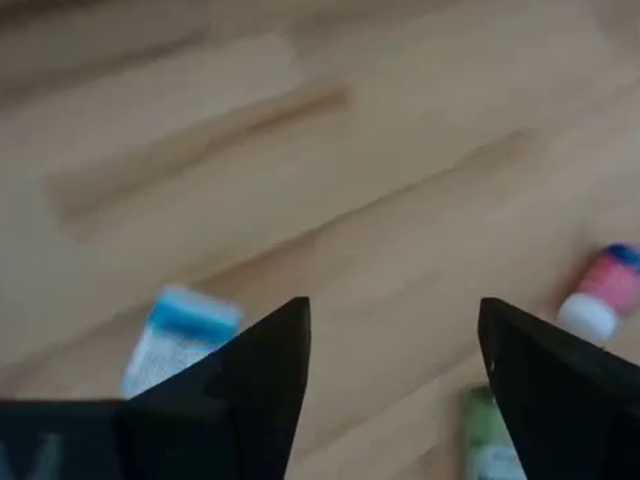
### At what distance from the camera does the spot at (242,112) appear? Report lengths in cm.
29.2 cm

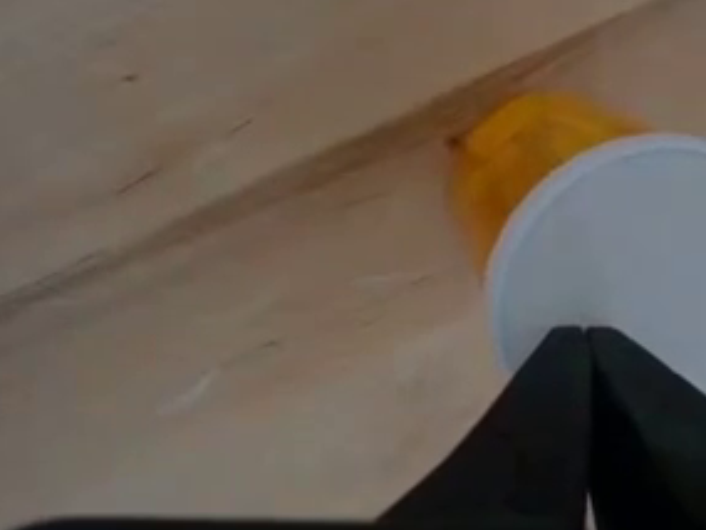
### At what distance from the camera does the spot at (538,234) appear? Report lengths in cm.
10.2 cm

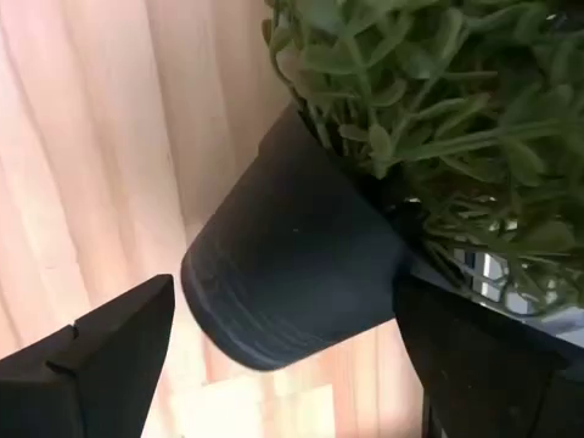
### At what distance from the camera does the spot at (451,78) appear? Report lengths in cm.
8.5 cm

